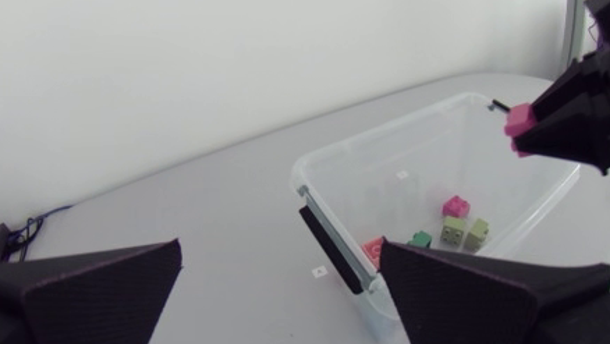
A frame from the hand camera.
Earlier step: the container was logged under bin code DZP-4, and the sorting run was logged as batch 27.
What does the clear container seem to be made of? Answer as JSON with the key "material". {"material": "plastic"}
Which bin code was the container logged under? DZP-4
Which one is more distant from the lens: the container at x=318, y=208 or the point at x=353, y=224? point at x=353, y=224
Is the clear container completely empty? No, it has bricks inside
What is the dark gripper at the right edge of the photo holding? A pink brick
